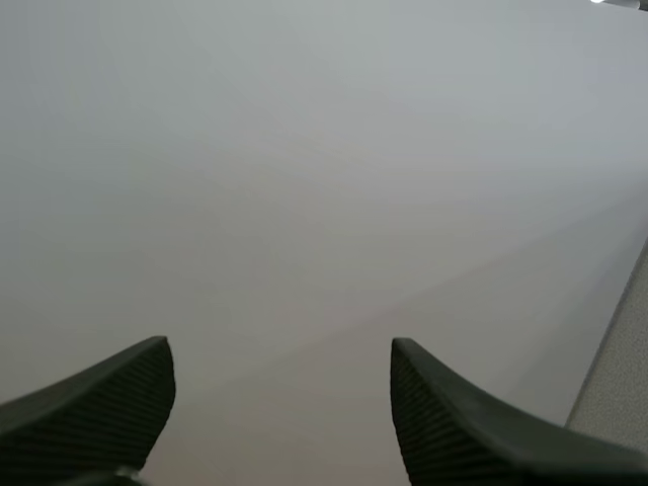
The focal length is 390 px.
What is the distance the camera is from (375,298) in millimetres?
488

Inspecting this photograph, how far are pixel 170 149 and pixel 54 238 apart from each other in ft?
0.602

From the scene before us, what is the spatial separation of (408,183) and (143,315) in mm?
364

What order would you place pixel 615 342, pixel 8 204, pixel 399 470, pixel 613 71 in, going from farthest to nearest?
pixel 399 470, pixel 615 342, pixel 8 204, pixel 613 71

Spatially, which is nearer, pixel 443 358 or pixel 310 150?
pixel 310 150

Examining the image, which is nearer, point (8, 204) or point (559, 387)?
point (8, 204)

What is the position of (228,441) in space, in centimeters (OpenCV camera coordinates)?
(-14.2, 28.2, 56.3)

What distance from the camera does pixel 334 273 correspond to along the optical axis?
1.563 ft

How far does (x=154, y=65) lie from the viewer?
39.6 centimetres

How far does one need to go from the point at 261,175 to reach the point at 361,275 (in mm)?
167

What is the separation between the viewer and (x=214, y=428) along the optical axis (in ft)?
1.819

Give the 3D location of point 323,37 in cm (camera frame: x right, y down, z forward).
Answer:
(-0.3, -20.7, 38.6)

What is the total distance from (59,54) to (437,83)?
38.6 cm

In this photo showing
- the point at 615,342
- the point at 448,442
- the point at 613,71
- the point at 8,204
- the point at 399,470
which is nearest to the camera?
the point at 448,442

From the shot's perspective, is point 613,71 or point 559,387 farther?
point 559,387

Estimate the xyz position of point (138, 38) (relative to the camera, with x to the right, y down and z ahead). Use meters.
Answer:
(-0.188, -0.208, 0.387)

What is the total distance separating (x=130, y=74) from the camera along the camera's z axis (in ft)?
1.308

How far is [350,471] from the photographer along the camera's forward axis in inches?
22.97

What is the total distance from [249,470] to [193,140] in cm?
47.7

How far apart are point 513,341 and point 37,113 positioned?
0.620 metres

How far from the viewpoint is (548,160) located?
1.413 feet

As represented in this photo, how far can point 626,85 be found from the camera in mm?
405

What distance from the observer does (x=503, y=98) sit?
0.408m
